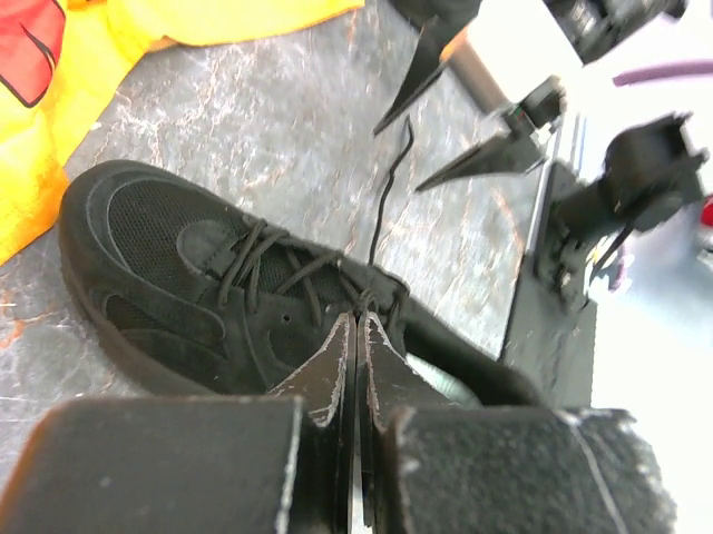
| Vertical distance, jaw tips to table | 14.6cm |
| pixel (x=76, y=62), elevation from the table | 1.9cm |
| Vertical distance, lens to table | 27.1cm |
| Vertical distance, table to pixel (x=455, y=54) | 17.2cm |
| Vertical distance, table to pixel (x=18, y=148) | 4.0cm |
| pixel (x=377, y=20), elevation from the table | 0.0cm |
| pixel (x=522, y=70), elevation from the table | 18.6cm |
